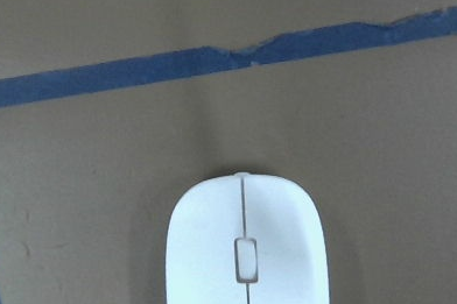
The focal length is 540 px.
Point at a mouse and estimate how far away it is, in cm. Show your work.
Position in the image: (245, 261)
Endpoints: (166, 295), (329, 295)
Apparent span = 329 - 166 = 163 px
Physical span ≈ 5.7 cm
Distance from the camera = focal length · physical span / apparent span = 540 · 5.7 / 163 = 18.9 cm
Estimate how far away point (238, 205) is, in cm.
18.6
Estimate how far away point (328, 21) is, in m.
0.191
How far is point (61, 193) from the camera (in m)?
0.202
